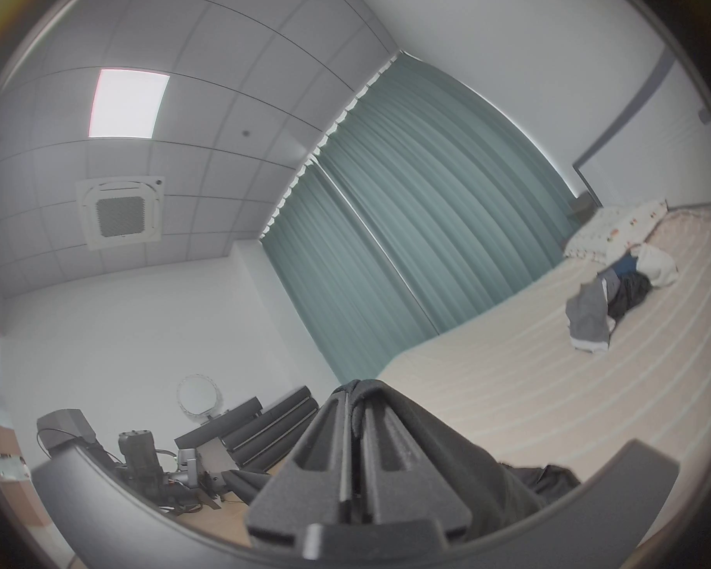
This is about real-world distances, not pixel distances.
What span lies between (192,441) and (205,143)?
9.239 ft

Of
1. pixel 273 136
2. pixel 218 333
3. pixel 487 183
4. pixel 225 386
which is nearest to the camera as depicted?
pixel 487 183

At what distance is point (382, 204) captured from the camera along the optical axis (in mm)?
1951

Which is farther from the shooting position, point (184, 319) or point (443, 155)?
point (184, 319)

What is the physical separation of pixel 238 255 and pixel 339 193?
183.9 centimetres

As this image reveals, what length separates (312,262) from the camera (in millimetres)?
2597

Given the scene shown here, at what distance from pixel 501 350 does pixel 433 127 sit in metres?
1.907

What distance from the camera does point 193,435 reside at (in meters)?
1.263

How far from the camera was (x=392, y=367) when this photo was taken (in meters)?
1.506

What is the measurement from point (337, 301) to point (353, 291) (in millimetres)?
288

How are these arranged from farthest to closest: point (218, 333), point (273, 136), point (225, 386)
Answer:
point (218, 333)
point (225, 386)
point (273, 136)

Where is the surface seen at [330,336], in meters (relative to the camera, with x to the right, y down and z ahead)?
(-0.332, 0.703, 2.659)

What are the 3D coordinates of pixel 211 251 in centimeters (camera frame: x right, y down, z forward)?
(-221.5, -52.6, 265.5)

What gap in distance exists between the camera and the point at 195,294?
233.3cm

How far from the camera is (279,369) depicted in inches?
102.29

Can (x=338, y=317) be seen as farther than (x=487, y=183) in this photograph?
Yes

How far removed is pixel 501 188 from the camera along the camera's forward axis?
136.0cm

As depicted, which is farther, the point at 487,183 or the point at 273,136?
the point at 273,136

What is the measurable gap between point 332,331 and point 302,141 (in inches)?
95.57

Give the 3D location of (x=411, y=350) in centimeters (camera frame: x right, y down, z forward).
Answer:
(48.8, 56.8, 165.9)

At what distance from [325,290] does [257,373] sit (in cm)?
145.3

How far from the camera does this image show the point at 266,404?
7.249 feet

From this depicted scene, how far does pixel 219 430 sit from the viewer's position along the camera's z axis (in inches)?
57.67
